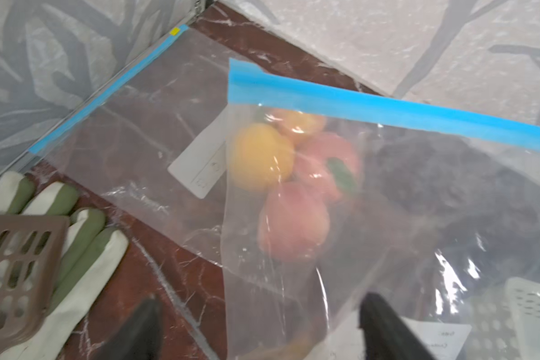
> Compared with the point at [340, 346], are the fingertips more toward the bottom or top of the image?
top
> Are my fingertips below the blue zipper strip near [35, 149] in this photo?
yes
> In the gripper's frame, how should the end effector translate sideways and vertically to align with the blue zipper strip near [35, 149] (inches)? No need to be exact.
10 to the left, then 3 down
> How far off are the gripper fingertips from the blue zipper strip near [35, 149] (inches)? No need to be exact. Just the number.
14
